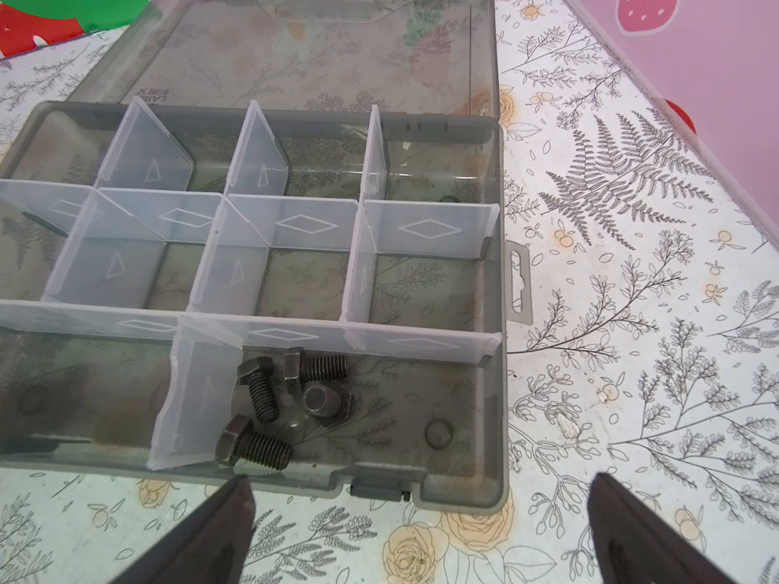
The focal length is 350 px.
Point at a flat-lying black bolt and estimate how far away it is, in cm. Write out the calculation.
Location: (248, 444)
Edges: (222, 432), (278, 470)
Size in pixels = √((278 - 222)² + (470 - 432)²) = 68 px
Physical size ≈ 3.3 cm
Distance from the camera = focal length · physical size / size in pixels = 350 · 3.3 / 68 = 17.0 cm
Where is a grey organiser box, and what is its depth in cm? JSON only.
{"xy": [237, 233], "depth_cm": 19.5}
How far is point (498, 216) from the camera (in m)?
0.186
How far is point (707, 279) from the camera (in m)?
0.222
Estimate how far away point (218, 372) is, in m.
0.183
